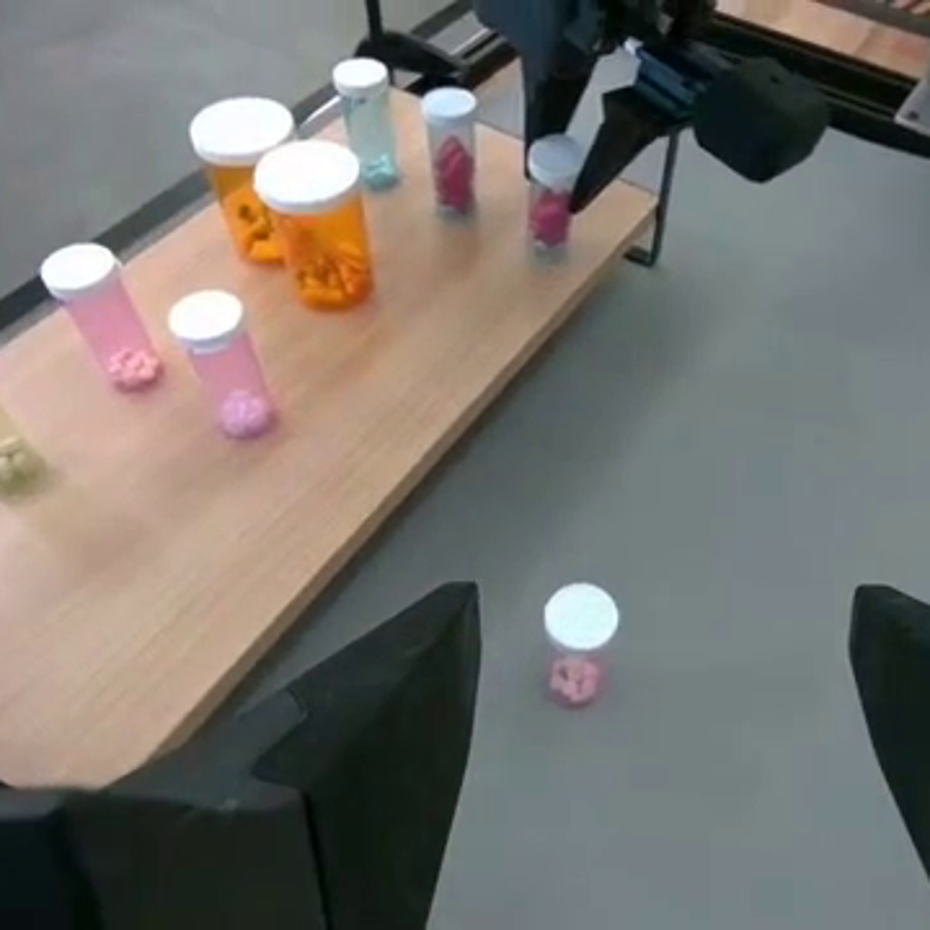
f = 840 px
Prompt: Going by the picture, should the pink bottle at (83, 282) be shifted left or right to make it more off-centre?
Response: Left

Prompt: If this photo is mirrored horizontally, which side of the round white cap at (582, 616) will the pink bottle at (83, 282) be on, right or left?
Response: Right

